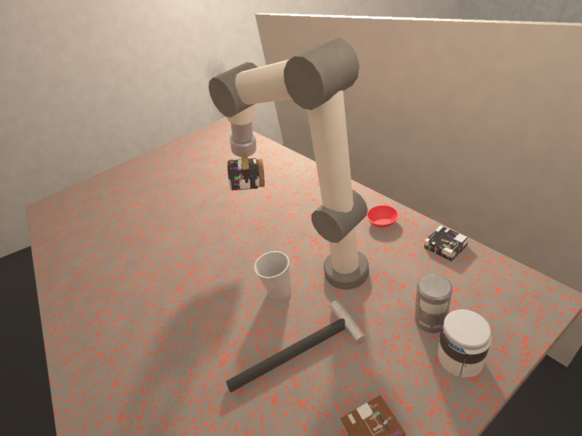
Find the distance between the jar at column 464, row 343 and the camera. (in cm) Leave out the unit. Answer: 59.4
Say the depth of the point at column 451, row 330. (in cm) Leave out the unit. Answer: 61.6
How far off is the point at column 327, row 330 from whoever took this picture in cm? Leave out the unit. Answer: 75.8
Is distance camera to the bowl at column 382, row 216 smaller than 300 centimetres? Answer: Yes
